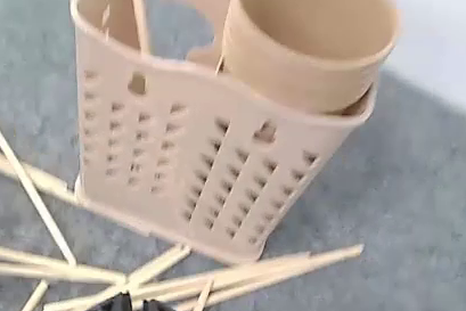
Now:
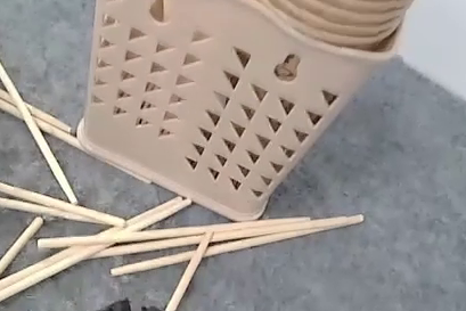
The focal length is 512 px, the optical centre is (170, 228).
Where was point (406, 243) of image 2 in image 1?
[407, 270]
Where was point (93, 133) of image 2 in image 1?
[90, 191]
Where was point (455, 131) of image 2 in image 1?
[453, 146]
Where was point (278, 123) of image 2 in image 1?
[264, 181]
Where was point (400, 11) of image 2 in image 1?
[369, 76]
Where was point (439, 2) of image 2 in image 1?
[428, 18]
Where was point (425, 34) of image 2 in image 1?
[417, 49]
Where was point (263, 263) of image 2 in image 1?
[265, 306]
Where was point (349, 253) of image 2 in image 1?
[350, 287]
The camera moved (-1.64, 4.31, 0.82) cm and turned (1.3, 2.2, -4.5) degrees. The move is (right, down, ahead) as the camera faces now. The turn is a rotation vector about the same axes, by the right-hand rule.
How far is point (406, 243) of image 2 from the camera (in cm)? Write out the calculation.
In image 1: (407, 270)
Lens distortion: small
Corrected for the turn = (407, 270) rotated by (-1.3, -2.2, 4.5) degrees = (380, 298)
Parallax in y = 298 - 243 = 55 px
Pixels from centre = 298 - 228 = 70 px
Depth = (focal length * move down - pixels from centre * move ahead) / parallax = (512 * 4.31 - 70 * 0.82) / 55 = (2206.72 - 57.4) / 55 = 2149.32 / 55 = 39.1 cm
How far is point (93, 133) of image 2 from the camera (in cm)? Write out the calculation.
In image 1: (90, 191)
Lens distortion: small
Corrected for the turn = (90, 191) rotated by (-1.3, -2.2, 4.5) degrees = (73, 195)
Parallax in y = 195 - 133 = 62 px
Pixels from centre = 195 - 228 = -33 px
Depth = (focal length * move down - pixels from centre * move ahead) / parallax = (512 * 4.31 - (-33) * 0.82) / 62 = (2206.72 - (-27.06)) / 62 = 2233.78 / 62 = 36.0 cm
